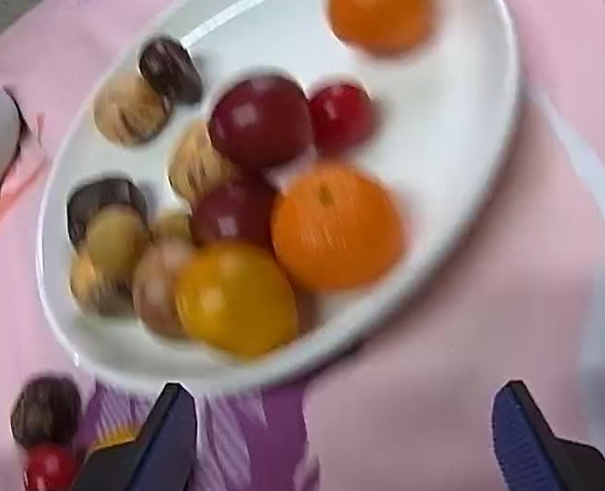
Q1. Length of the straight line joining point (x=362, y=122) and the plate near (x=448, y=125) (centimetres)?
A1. 3.4

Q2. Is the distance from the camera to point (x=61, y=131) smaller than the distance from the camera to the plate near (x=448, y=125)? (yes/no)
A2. no

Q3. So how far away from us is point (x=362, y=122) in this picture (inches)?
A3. 8.8

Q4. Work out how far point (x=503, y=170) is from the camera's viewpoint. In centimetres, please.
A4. 20.4

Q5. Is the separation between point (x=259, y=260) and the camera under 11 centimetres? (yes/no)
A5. no

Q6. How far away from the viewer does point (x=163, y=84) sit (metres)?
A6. 0.301

